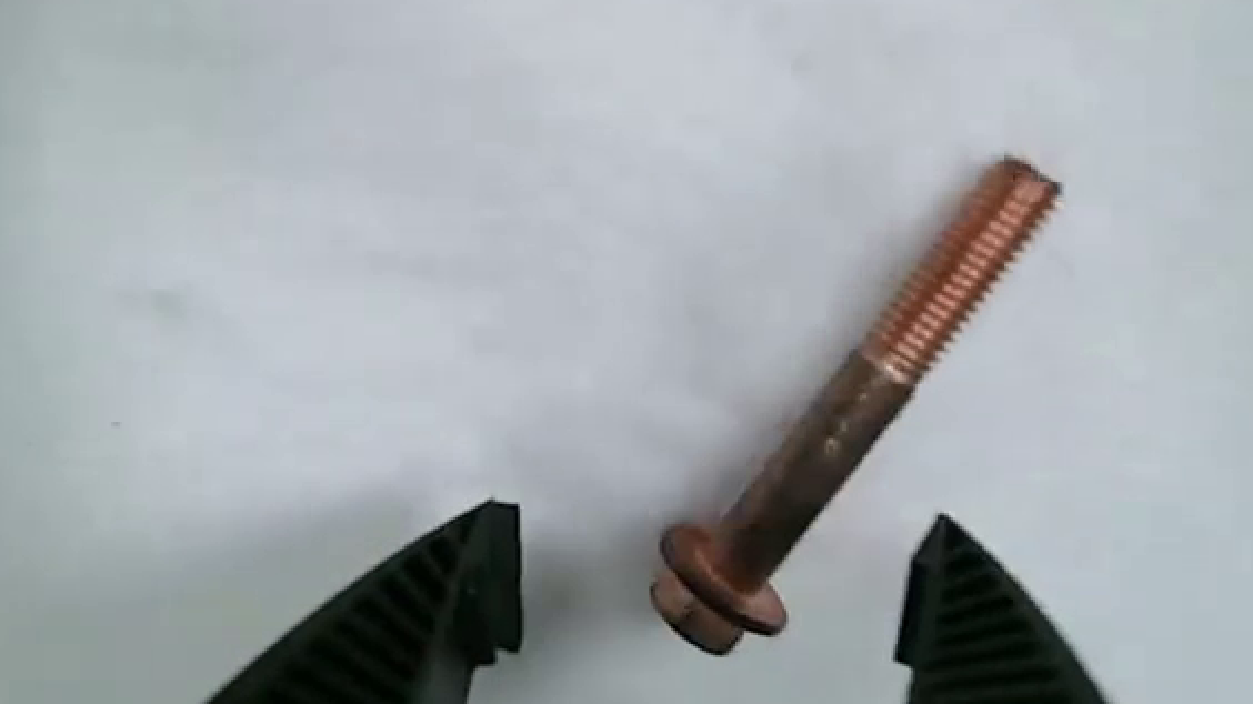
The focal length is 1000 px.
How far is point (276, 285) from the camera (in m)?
0.129
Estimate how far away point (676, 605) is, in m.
0.143
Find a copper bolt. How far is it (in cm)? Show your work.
Position in the image: (854, 396)
Edge pixels: (686, 638), (993, 162)
Span in the image = sqrt((993 - 686)^2 + (638 - 162)^2) = 566 px
Physical span ≈ 7.6 cm
Depth = focal length * physical span / span in the image = 1000 * 7.6 / 566 = 13.4 cm
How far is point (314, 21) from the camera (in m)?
0.116
